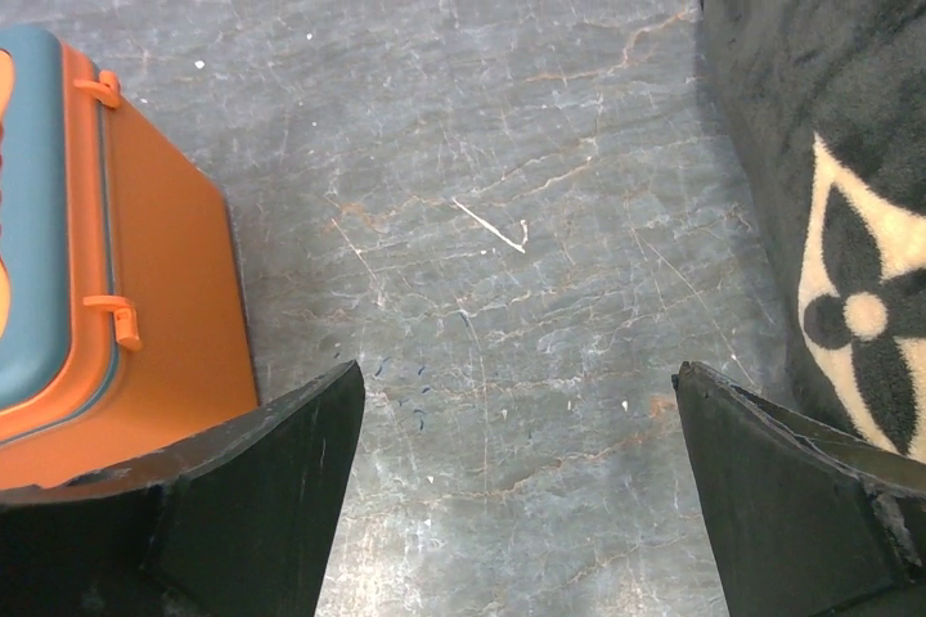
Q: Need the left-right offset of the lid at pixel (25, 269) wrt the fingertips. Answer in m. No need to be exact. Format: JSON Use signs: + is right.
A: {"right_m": -0.20}
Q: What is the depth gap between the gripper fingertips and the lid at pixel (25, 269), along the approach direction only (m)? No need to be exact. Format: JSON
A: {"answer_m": 0.07}
